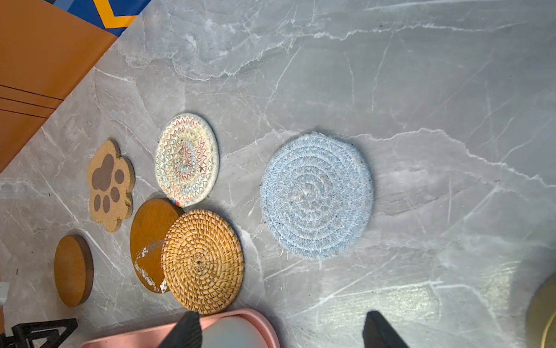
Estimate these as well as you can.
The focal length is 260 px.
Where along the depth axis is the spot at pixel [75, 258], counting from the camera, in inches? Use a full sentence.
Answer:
Measured from the camera, the spot at pixel [75, 258] is 17.1 inches away.
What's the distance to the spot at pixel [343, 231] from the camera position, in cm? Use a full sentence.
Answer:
The z-distance from the camera to the spot at pixel [343, 231] is 21.6 centimetres.
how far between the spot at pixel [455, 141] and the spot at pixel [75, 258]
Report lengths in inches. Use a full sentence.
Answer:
A string stretched from the spot at pixel [455, 141] to the spot at pixel [75, 258] would measure 21.3 inches.
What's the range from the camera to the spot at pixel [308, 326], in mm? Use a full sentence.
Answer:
The range from the camera to the spot at pixel [308, 326] is 236 millimetres.
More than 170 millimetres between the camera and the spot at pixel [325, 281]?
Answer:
Yes.
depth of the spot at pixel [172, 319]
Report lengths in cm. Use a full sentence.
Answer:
In camera coordinates, the spot at pixel [172, 319] has a depth of 33.0 centimetres.
